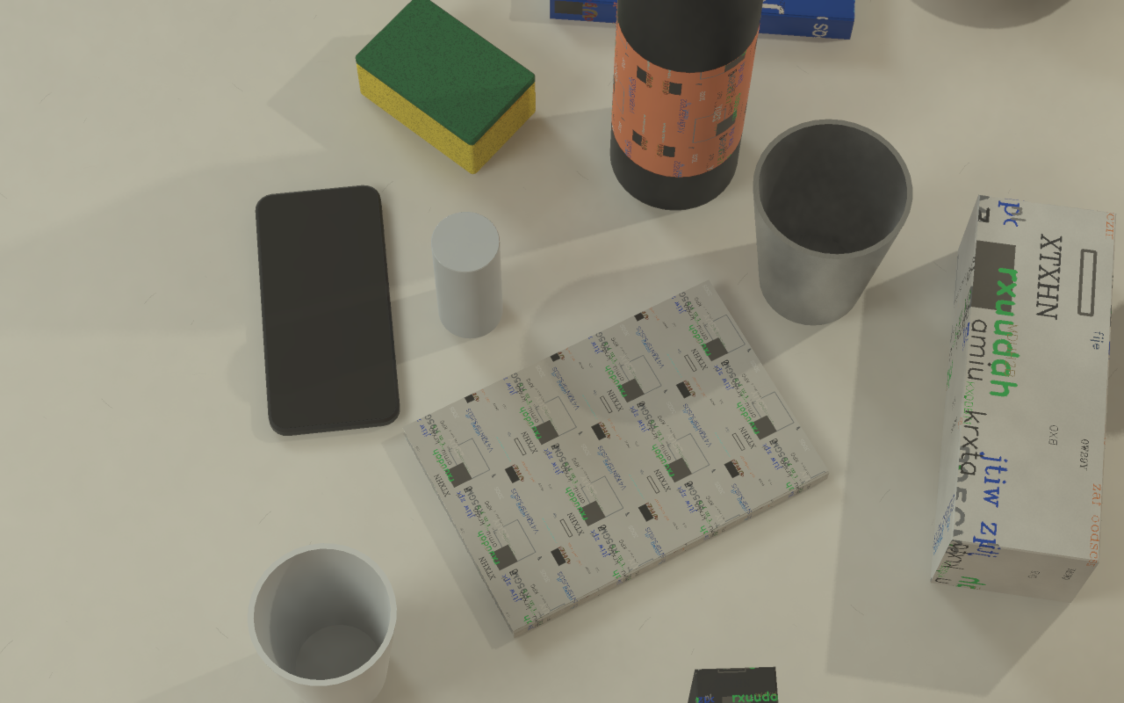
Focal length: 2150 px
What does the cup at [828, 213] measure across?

0.08 m

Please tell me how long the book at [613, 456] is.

0.20 m

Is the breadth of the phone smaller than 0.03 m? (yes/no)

no

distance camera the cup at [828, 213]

1.23 m

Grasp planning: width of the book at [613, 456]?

0.13 m

